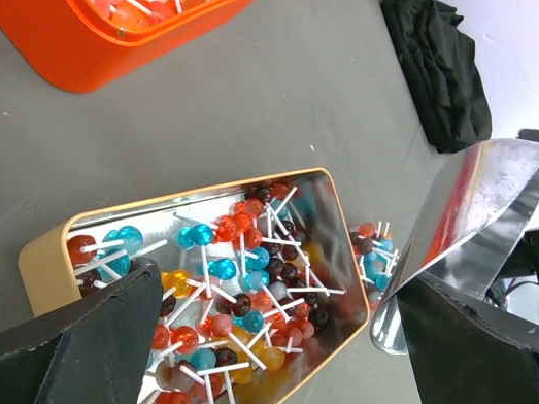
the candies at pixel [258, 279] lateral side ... left
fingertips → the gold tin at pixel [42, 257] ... 0.09 metres
